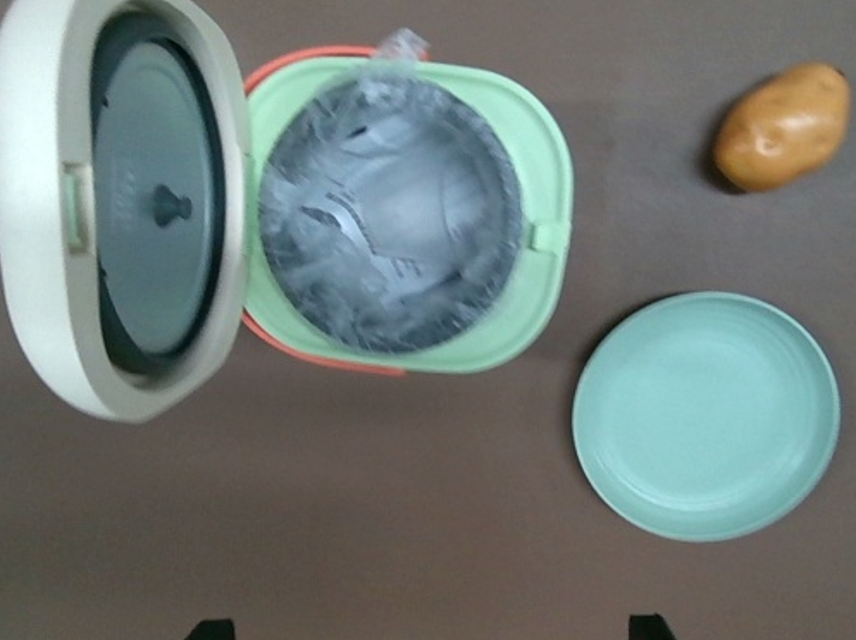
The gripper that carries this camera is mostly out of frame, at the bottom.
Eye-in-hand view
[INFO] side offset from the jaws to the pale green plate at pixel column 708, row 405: Right by 18.7 cm.
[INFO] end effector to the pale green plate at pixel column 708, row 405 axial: 36.9 cm.
